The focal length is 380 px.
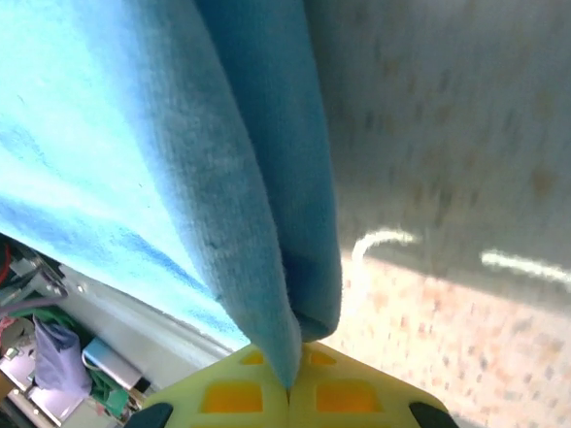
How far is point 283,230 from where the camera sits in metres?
0.074

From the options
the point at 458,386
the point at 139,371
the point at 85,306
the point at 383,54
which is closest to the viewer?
the point at 383,54

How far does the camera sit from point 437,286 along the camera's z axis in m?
0.095

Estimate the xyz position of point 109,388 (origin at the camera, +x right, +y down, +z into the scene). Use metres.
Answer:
(-0.355, 0.352, 0.752)

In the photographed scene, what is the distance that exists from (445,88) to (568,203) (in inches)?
1.11

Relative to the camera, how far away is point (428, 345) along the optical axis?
0.377 ft

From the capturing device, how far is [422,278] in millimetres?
96

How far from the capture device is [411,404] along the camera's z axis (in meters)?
0.061

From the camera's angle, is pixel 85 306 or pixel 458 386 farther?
pixel 85 306

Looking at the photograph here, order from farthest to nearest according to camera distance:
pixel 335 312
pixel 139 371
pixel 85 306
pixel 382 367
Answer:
pixel 139 371 > pixel 85 306 > pixel 382 367 > pixel 335 312

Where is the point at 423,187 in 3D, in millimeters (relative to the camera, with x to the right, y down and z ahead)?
(28, -5, 77)

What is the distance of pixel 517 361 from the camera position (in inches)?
3.83

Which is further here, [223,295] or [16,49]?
[16,49]

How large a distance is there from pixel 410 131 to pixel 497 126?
14 mm

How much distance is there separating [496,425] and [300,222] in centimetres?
11.0

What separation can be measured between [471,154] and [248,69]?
0.041 m

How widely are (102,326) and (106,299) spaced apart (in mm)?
214

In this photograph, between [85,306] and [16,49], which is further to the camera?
[85,306]

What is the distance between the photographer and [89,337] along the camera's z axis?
71.3cm

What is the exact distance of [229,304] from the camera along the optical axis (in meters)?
0.068

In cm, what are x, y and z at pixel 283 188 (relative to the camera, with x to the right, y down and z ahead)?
(0.0, -0.5, 7.0)

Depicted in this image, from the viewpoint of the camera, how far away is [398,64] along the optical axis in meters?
0.063
